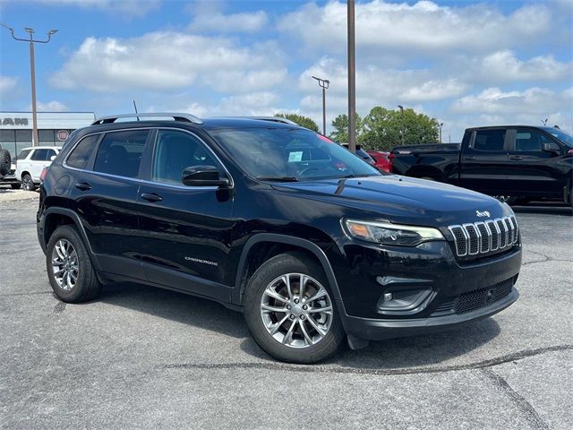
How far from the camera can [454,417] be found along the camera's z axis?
10.9 feet

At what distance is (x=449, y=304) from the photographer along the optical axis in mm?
3924

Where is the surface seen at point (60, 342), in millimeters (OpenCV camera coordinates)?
(-1776, 1002, 4758)

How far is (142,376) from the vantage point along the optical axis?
4.01 metres

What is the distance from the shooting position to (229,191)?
4.53 metres

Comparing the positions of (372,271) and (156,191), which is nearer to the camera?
(372,271)

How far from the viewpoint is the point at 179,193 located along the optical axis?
4.86m

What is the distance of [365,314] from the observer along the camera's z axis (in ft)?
12.6

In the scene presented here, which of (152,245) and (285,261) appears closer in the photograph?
(285,261)

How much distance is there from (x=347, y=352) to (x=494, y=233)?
4.39 ft

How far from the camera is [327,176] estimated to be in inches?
192

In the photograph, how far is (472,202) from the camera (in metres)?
4.27

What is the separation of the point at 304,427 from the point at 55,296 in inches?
155

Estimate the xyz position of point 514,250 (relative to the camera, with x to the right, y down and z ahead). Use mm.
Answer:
(1677, 260, 4457)

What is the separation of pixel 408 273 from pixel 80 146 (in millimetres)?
3862

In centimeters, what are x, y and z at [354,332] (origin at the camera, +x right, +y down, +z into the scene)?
(43, 76, 389)

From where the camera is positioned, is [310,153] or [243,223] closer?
[243,223]

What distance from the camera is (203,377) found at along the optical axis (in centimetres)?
398

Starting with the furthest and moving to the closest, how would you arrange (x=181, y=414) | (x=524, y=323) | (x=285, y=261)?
1. (x=524, y=323)
2. (x=285, y=261)
3. (x=181, y=414)

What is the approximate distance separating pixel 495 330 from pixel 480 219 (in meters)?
1.16

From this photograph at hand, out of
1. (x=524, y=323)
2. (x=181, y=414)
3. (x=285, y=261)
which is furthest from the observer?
(x=524, y=323)

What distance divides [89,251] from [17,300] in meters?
1.08

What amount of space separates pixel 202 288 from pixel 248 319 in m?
0.57
